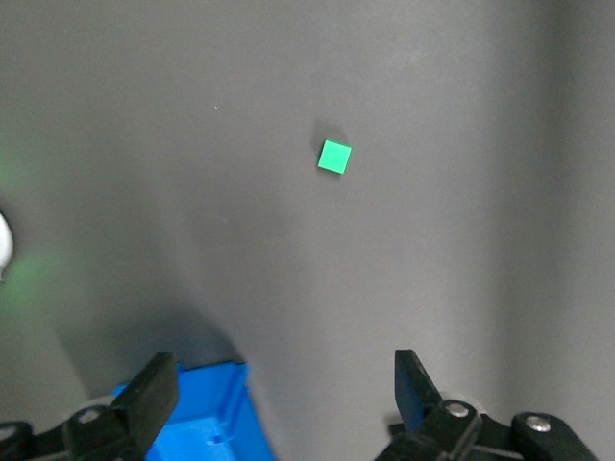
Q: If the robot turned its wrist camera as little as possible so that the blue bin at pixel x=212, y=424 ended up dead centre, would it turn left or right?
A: Left.
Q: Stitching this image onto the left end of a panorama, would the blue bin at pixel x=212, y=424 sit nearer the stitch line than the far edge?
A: No.
